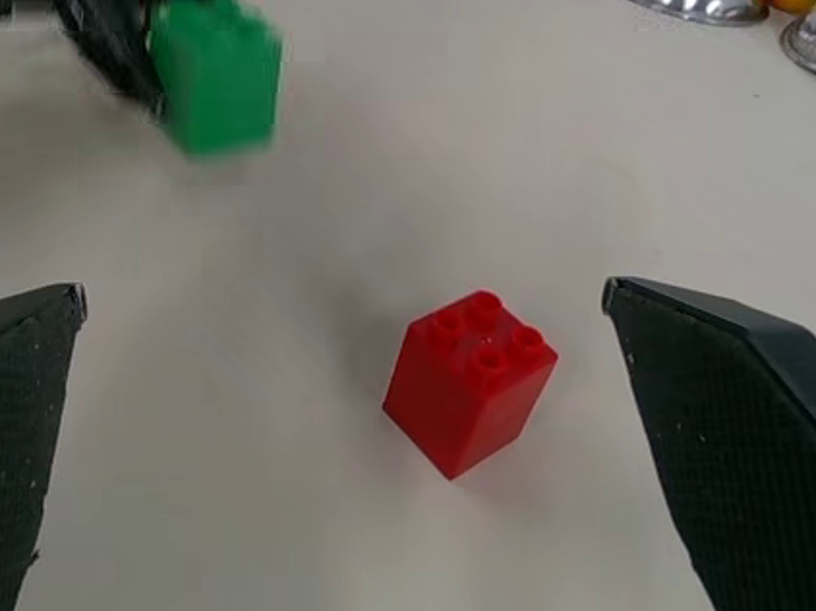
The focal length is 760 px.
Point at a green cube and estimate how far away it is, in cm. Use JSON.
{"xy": [215, 53], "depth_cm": 23.3}
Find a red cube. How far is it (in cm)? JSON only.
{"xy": [472, 372], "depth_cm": 19.6}
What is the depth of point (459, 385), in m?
0.198
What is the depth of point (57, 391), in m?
0.094
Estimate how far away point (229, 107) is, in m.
0.247
